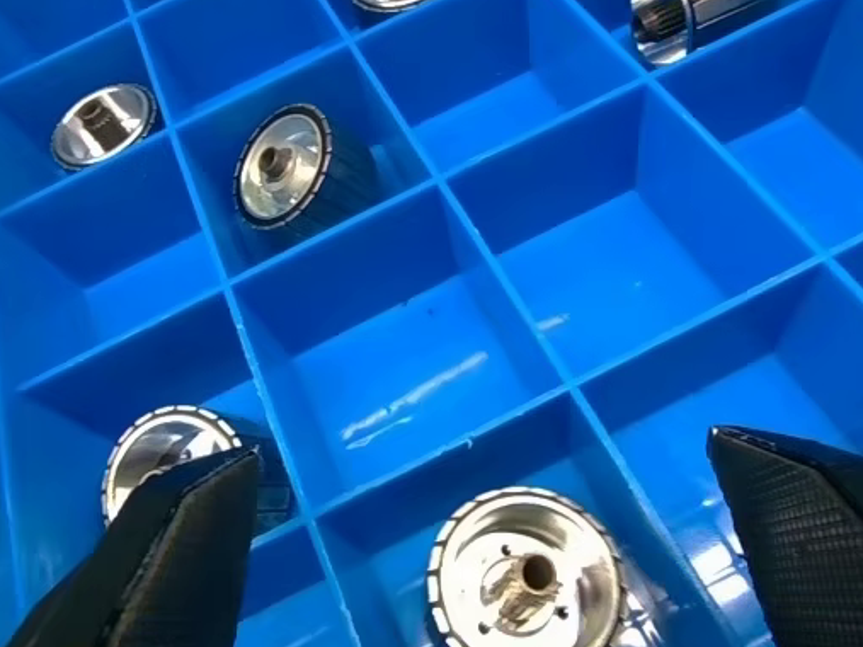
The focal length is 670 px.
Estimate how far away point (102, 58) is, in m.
0.19
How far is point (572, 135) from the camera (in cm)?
15.4
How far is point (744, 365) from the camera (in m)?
0.15
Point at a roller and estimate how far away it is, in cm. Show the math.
Position in the image: (525, 593)
Edge pixels: (428, 590), (625, 590)
Span in pixels = 625 - 428 = 197 px
Real span: about 3.5 cm
Distance from the camera = focal length * real span / span in pixels = 670 * 3.5 / 197 = 11.9 cm
